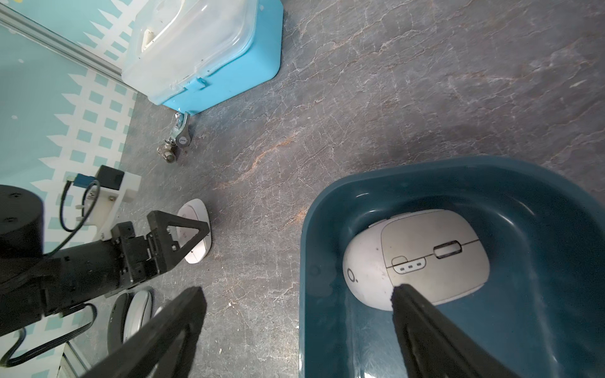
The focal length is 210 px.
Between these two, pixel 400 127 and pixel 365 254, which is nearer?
pixel 365 254

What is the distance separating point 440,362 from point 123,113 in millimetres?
946

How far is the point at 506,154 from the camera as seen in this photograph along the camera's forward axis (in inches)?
6.61

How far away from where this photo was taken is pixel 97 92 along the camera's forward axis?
2.171ft

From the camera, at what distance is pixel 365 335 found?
0.613ft

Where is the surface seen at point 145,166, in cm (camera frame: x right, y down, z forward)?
(-38.7, -3.8, 53.8)

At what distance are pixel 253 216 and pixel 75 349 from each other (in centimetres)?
64.4

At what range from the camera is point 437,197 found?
0.176m

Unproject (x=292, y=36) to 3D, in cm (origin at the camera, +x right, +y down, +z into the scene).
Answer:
(-0.8, -21.6, 33.5)

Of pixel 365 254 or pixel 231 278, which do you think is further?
pixel 231 278

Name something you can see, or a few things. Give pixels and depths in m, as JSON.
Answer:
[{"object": "box", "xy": [524, 183], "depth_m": 0.117}]

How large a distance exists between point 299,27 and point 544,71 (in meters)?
0.291

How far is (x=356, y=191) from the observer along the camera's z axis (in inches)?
6.90

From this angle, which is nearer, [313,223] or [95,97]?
[313,223]

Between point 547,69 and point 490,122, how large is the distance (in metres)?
0.050

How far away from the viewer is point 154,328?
0.065m

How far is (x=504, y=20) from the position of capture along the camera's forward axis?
18.8cm

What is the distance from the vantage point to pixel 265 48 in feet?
0.984
